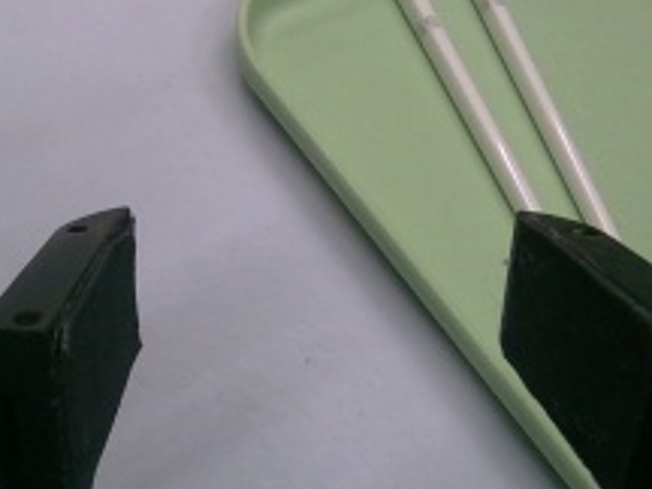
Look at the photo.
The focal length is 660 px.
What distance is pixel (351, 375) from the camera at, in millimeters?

169

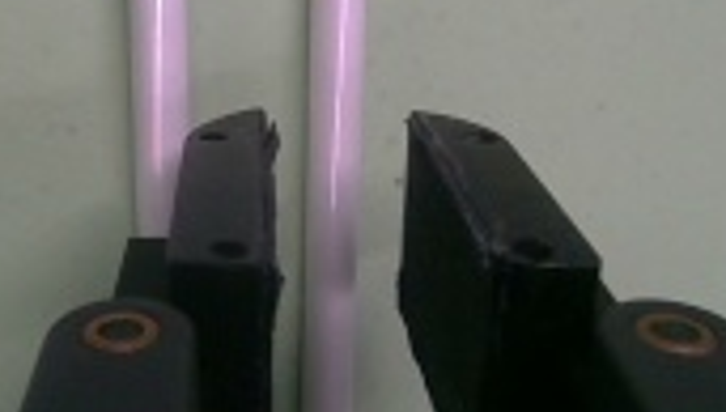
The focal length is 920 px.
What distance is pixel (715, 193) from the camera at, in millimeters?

151

